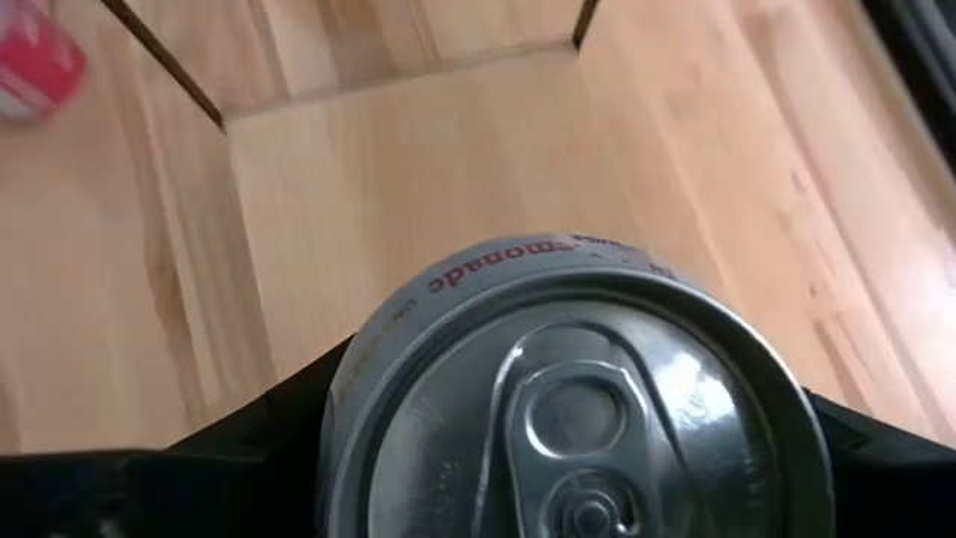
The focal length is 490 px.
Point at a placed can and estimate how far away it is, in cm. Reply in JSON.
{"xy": [565, 402], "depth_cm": 6.6}
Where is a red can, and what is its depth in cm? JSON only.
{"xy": [41, 57], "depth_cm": 26.7}
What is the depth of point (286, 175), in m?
0.250
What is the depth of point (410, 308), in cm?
7.4
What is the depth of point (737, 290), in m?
0.300
